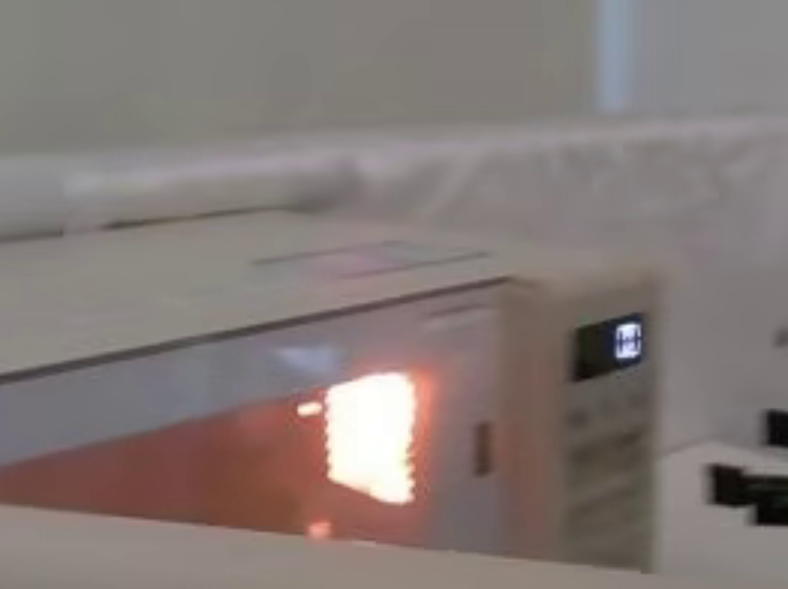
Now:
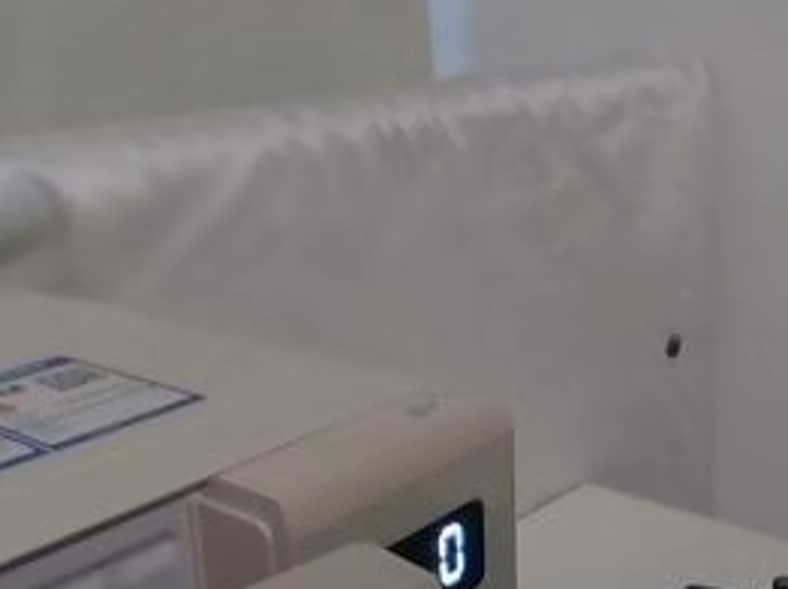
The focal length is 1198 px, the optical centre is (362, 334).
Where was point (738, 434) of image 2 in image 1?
out of view
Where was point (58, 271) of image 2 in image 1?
[352, 223]
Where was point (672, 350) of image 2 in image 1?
[782, 340]
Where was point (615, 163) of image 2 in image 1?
[742, 185]
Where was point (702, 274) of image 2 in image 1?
out of view
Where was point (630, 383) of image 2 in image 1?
[749, 363]
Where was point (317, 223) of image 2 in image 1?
[518, 209]
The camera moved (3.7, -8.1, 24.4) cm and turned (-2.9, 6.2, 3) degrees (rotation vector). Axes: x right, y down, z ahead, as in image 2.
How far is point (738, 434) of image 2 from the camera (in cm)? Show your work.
Same point in image 1: out of view, so can't triangulate
Estimated depth: about 92.2 cm
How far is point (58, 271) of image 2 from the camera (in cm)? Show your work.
Same point in image 1: (352, 223)
Lens distortion: small
With the camera's turn undone = (352, 223) rotated by (2.9, -6.2, -3) degrees = (214, 165)
Disparity in x = 214 - 58 = 156 px
Pixels from centre = 214 - 362 = -148 px
Depth = (focal length * move right - pixels from centre * move ahead) / disparity = (1198 * 3.7 - (-148) * 24.4) / 156 = (4432.6 - (-3611.2)) / 156 = 8043.8 / 156 = 51.6 cm
